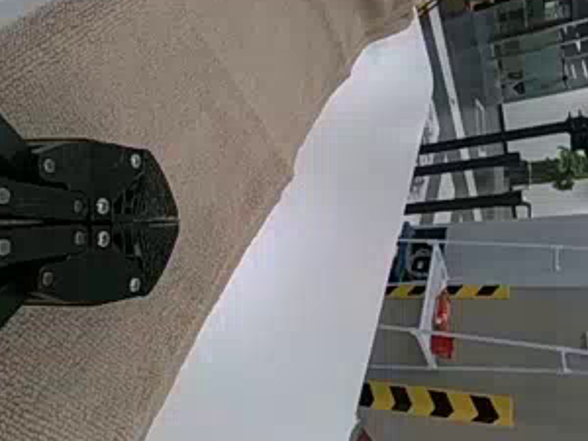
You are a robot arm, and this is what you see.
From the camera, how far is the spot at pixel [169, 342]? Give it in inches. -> 9.4
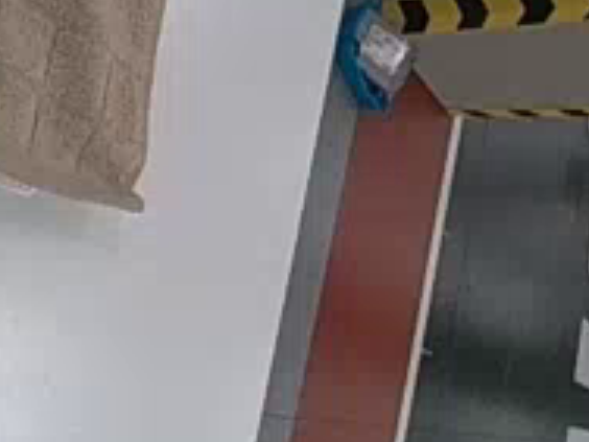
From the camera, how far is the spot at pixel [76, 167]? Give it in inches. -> 11.0
